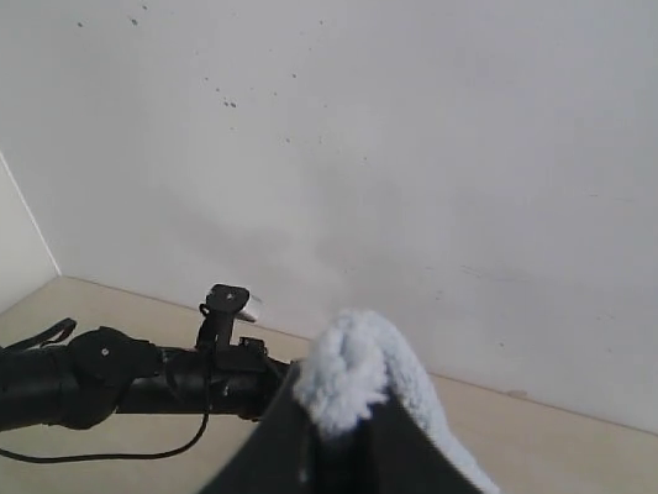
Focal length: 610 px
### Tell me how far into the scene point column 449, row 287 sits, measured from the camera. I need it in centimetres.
About 61.4 cm

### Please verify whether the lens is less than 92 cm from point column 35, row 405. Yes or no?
Yes

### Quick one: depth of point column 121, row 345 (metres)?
About 0.457 m

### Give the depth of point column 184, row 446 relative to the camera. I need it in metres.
About 0.650 m

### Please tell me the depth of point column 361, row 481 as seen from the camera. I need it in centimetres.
About 8.4 cm

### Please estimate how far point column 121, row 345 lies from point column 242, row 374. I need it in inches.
About 3.9 in

